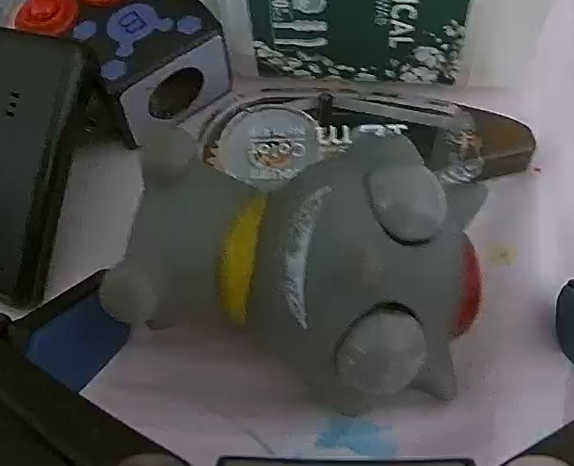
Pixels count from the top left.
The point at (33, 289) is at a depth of 15.3 cm.
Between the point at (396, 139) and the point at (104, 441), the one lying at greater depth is the point at (396, 139).
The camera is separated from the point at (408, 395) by 14.3 cm.
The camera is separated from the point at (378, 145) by 11.4 cm.
